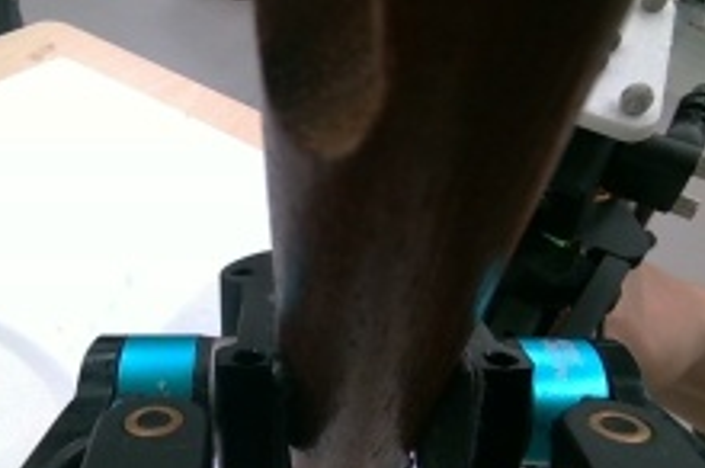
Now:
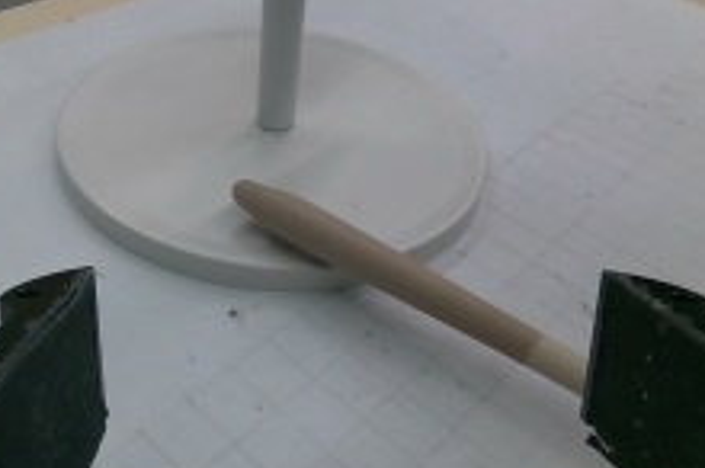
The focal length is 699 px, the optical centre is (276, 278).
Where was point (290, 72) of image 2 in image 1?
out of view
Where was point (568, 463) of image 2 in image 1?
out of view
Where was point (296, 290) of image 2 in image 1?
out of view
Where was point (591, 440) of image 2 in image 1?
out of view
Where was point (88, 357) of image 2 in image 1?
on the gripper
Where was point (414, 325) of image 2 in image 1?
out of view
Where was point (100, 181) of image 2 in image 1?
out of view
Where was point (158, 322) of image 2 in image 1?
out of view
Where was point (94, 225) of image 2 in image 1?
out of view
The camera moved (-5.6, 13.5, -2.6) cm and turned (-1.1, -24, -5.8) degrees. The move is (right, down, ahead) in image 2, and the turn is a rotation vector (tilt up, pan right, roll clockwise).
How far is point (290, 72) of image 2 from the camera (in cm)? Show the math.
Match in image 1: out of view, so can't triangulate
Estimated depth ≈ 32.0 cm
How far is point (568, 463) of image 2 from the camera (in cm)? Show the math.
Match in image 1: out of view, so can't triangulate
Estimated depth ≈ 23.4 cm
